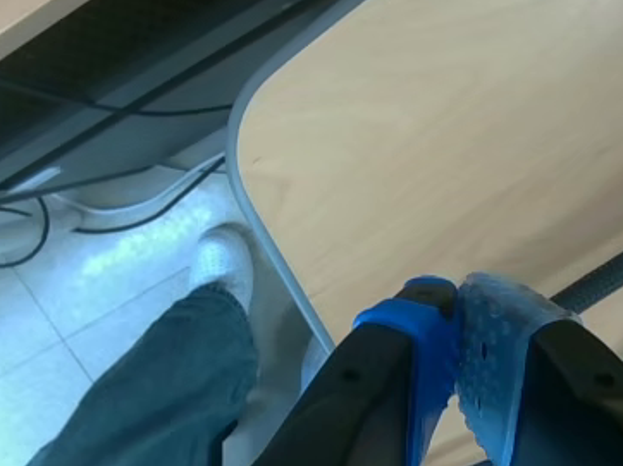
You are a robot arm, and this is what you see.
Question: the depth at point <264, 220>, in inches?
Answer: 14.1 in.

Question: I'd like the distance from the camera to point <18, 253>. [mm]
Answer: Its depth is about 1166 mm.

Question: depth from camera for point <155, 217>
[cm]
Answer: It's 113.3 cm away.

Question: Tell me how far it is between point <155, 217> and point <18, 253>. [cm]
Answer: Roughly 23.7 cm in a straight line.

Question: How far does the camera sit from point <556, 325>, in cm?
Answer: The camera is 10.1 cm from point <556, 325>.

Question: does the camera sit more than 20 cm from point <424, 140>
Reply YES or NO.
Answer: YES

